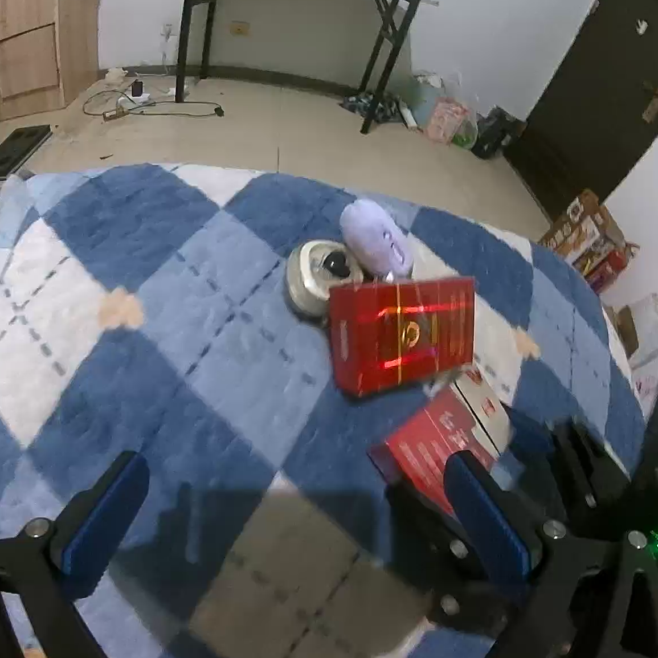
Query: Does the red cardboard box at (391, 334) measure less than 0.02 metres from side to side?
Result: nope
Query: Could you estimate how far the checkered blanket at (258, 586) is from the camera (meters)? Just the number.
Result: 0.142
